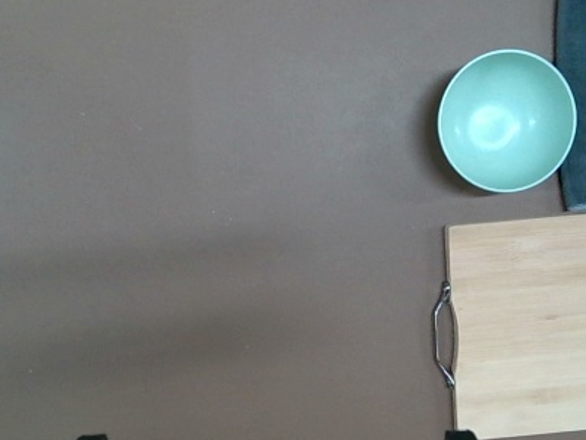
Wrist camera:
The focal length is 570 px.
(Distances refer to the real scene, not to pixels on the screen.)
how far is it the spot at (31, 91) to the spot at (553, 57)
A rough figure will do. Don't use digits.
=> five hundred thirty-two millimetres
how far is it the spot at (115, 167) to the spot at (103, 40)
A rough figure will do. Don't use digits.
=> one hundred twenty-seven millimetres
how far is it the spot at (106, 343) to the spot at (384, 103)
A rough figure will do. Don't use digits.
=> three hundred eighty-five millimetres
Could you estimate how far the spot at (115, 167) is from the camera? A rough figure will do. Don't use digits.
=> five hundred eighty-eight millimetres
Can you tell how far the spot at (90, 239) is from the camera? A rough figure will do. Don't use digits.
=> five hundred ninety-five millimetres
